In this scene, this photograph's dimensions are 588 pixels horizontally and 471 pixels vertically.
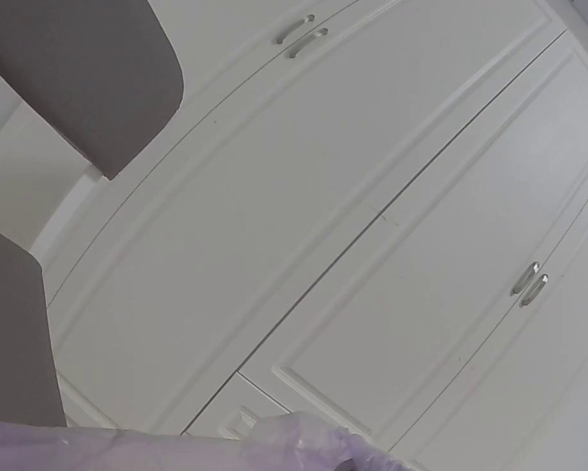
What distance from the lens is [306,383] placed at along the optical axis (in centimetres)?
64.9

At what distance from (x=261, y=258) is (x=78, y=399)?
0.523 m

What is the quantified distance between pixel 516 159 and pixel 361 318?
0.553 metres

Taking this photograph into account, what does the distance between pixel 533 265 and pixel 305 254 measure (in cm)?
56.7

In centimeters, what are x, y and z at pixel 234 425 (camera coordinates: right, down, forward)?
(-14.1, 39.2, 63.4)

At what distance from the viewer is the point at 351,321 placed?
0.661 m

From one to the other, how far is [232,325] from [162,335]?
0.481ft

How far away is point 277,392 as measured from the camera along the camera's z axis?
2.111ft

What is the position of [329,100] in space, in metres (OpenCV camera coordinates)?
(0.067, -0.288, 0.692)

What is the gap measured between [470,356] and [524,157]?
1.715ft

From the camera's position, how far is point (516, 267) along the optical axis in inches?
26.84

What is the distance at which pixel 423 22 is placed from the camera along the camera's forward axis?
717 millimetres

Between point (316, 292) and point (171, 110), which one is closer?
point (171, 110)

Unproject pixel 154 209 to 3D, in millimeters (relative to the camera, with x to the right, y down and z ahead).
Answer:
(-280, -56, 667)

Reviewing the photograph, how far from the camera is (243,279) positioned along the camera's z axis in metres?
0.661

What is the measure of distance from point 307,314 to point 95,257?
1.489 ft

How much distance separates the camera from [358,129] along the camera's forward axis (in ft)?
2.263

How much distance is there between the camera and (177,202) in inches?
26.33

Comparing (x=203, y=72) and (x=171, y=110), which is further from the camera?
(x=203, y=72)

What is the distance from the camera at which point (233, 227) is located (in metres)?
0.669
